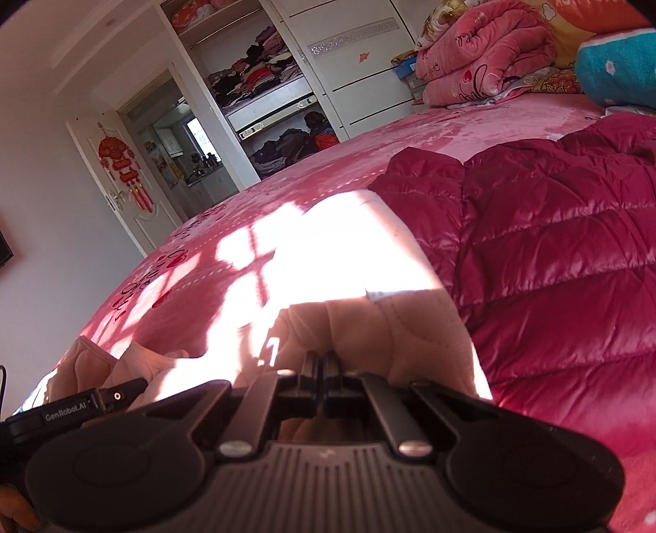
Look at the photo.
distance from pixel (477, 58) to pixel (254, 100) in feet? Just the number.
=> 6.0
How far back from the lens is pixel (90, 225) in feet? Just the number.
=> 5.5
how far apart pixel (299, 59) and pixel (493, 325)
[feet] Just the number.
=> 8.0
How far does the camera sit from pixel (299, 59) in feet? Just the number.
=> 6.0
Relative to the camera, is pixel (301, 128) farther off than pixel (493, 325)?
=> Yes
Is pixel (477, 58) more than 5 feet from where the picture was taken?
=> No
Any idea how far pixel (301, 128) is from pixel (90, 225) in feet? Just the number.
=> 6.0
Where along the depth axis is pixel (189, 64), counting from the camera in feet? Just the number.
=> 5.4
